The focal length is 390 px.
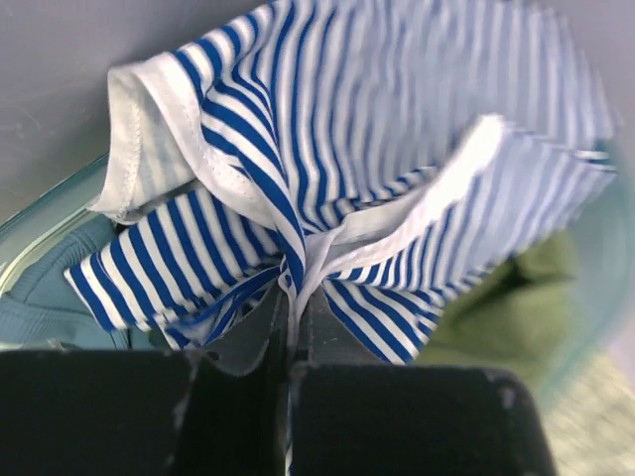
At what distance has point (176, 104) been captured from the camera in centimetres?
14.2

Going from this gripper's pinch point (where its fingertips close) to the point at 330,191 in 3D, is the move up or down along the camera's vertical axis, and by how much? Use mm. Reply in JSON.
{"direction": "up", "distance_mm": 39}

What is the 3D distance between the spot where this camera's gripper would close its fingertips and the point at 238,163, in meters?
0.05

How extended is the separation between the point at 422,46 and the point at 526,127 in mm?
63

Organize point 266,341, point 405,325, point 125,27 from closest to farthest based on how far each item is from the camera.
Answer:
point 266,341
point 125,27
point 405,325

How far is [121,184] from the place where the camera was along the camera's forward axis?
15.8 cm

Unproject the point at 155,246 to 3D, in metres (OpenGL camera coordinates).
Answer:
(-0.071, -0.003, -0.171)

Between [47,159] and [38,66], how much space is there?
56 mm

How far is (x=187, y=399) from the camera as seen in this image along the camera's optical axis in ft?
0.11

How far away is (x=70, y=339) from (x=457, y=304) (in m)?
0.20

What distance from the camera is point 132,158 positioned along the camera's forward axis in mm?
157

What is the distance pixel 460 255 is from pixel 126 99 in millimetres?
165

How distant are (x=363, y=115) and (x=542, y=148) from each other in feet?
0.29

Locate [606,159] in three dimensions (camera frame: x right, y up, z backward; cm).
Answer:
(14.2, 4.0, -18.7)

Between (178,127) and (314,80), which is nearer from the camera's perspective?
(178,127)

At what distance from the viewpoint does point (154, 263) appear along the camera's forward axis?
172 mm

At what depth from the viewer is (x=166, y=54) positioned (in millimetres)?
138

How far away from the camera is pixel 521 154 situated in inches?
7.27

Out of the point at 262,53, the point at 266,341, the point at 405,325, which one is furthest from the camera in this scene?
the point at 405,325

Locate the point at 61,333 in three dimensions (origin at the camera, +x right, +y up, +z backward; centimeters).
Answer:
(-11.9, -4.3, -17.9)

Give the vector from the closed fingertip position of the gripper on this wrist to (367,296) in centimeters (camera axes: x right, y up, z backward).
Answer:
(3.1, -0.9, -3.9)

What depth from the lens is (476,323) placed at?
0.22 metres

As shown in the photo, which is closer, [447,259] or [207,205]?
[207,205]

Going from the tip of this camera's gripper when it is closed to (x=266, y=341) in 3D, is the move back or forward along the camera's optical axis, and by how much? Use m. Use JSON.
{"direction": "back", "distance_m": 0.064}

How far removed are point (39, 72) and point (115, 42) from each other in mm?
28

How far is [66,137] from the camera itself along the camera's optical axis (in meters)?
0.17

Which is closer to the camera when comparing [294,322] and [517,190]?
[294,322]
